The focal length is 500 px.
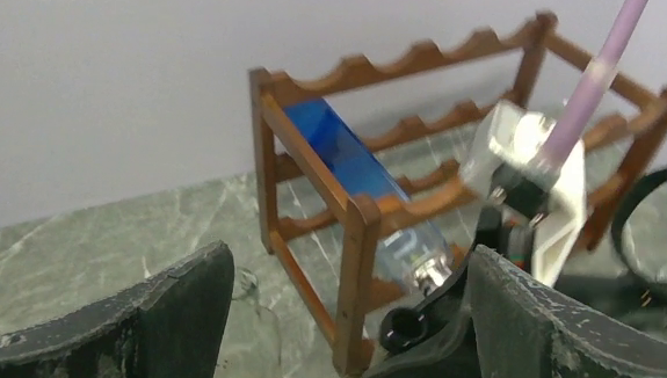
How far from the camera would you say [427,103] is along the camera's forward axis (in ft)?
2.804

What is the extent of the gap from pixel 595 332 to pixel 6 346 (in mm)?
92

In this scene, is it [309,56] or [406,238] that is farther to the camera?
[309,56]

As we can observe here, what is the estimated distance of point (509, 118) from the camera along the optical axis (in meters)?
0.198

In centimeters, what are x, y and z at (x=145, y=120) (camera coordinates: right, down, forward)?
(-24.9, -9.2, 68.7)

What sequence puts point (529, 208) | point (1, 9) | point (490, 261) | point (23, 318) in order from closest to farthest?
point (490, 261) < point (529, 208) < point (1, 9) < point (23, 318)

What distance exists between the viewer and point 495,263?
0.121m

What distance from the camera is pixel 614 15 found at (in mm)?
895

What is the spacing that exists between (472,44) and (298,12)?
0.232m

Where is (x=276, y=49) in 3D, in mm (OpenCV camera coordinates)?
(-76, -190, 692)

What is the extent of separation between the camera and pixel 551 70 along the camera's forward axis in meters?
0.935

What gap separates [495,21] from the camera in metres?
0.802

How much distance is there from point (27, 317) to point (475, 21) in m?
0.738

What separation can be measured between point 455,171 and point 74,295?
0.552m

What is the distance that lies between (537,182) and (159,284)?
137 mm

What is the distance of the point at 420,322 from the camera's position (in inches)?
10.52

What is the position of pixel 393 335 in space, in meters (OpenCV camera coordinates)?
(0.033, 0.080, 0.270)

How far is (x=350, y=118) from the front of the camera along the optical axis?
81.4 cm

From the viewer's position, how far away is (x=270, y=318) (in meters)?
0.609

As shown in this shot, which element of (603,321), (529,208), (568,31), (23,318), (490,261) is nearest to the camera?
(603,321)

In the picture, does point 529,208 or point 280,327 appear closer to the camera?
point 529,208

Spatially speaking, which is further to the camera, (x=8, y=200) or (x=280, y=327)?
(x=8, y=200)

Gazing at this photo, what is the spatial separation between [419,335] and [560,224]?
104mm
